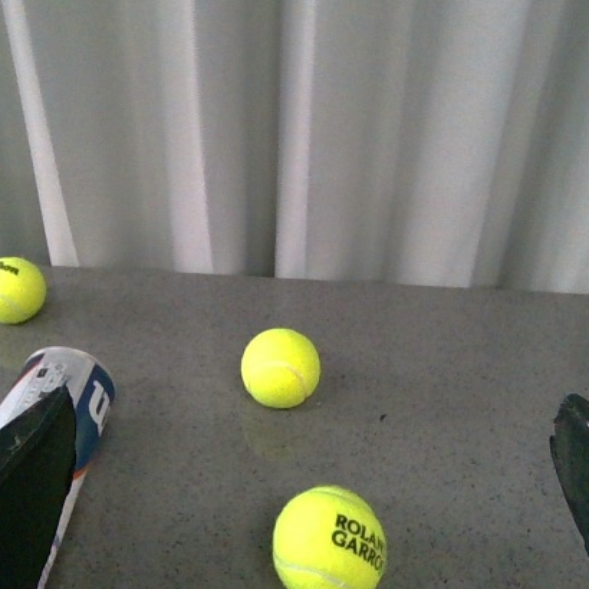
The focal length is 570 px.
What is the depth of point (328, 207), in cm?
64.7
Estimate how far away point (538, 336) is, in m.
0.597
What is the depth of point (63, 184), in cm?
64.9
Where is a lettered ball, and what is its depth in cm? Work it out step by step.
Pixel: (9, 286)
Opposite edges: (9, 257), (9, 323)
Span in pixels = 323 − 257 = 66 px
Physical span ≈ 6.8 cm
Distance = focal length × physical span ÷ span in pixels = 570 × 6.8 ÷ 66 = 58.7 cm
